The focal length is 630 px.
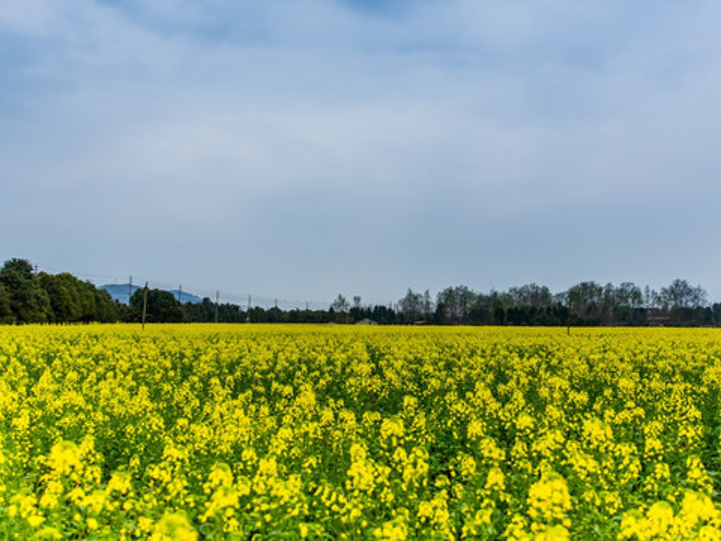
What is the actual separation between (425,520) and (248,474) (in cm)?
267

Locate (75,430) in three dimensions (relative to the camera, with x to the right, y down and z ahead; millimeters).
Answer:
(-4843, 2725, 10669)

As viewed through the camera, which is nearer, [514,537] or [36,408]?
[514,537]

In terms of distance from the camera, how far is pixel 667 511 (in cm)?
492

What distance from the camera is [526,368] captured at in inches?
887

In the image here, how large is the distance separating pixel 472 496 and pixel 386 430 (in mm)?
2328

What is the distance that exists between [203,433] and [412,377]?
12064 millimetres

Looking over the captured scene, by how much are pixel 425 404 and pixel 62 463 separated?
36.6 feet

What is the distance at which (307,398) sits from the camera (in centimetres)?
1301

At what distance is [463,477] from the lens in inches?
330

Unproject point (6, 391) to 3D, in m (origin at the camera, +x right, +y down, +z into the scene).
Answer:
(-7.45, 2.55, 13.20)

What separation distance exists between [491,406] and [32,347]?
20645 mm

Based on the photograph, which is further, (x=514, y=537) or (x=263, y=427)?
(x=263, y=427)

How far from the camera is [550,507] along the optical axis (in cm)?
528

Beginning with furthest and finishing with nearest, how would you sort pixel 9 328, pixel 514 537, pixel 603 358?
1. pixel 9 328
2. pixel 603 358
3. pixel 514 537

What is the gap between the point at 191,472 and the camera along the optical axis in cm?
764

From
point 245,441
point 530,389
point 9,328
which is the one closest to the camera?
point 245,441

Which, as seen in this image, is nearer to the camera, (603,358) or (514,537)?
(514,537)

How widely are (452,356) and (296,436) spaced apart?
17760 mm

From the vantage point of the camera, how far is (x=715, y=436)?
12.8 m

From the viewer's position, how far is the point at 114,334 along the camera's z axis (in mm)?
37509

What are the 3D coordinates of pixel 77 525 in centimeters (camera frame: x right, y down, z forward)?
(-258, 232, 570)

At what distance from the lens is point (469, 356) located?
26891 millimetres
